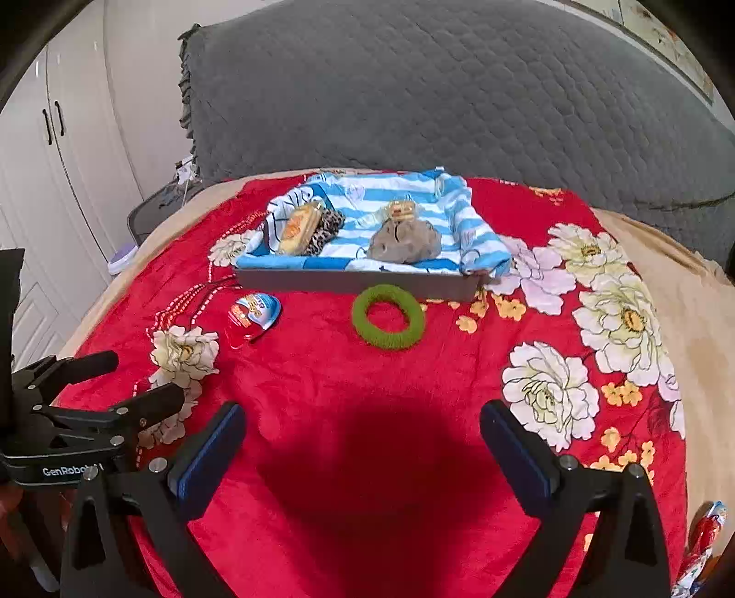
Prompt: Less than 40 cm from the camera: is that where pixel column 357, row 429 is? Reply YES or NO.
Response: YES.

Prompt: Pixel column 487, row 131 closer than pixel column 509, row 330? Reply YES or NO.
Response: NO.

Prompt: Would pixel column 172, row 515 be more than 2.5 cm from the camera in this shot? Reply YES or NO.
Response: YES.

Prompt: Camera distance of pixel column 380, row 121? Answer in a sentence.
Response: Pixel column 380, row 121 is at a depth of 56.0 cm.

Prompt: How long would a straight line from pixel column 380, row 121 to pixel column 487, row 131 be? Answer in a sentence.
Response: Between pixel column 380, row 121 and pixel column 487, row 131, the distance is 26.0 cm.

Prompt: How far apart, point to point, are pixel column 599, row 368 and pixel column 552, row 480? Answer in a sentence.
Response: Measured in 3D, the distance from pixel column 599, row 368 to pixel column 552, row 480 is 23.8 cm.

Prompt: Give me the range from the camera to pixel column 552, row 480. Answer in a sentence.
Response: From where the picture was taken, pixel column 552, row 480 is about 5.7 cm away.

